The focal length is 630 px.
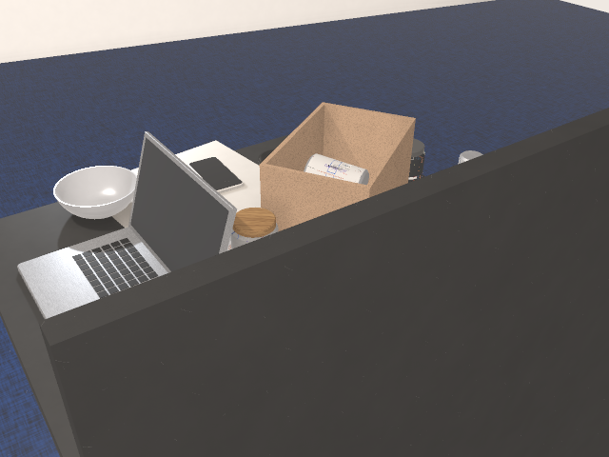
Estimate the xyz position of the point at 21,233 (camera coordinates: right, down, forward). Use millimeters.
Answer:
(-584, 11, 1290)

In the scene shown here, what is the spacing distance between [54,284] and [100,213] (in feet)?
0.666

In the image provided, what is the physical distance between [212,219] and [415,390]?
0.581 metres

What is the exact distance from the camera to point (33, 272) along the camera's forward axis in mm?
1162

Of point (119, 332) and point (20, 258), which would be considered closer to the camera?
point (119, 332)

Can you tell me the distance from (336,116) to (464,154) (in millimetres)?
280

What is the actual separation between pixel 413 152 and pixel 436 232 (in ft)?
3.219

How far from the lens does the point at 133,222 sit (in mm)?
1270

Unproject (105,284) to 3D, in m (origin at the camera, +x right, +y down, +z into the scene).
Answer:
(-0.362, 0.101, 1.135)

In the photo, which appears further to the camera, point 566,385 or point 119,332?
point 566,385

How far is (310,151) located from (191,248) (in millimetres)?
346

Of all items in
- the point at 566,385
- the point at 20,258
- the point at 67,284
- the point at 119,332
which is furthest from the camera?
the point at 20,258

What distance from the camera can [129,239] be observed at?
1.253 meters

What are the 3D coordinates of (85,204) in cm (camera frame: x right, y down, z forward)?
(-48.2, -5.3, 137.5)

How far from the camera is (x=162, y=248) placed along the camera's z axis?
46.38 inches

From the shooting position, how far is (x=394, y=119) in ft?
4.130

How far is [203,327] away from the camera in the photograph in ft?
1.137

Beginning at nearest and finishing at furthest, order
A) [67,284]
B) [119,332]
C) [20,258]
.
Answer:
1. [119,332]
2. [67,284]
3. [20,258]

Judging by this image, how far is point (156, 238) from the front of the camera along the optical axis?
1.195 m

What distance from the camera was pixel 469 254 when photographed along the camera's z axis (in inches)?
18.68

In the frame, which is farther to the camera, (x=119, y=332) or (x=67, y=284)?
(x=67, y=284)

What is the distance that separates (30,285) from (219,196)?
0.406 metres

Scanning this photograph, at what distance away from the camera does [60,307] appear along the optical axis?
3.551 feet
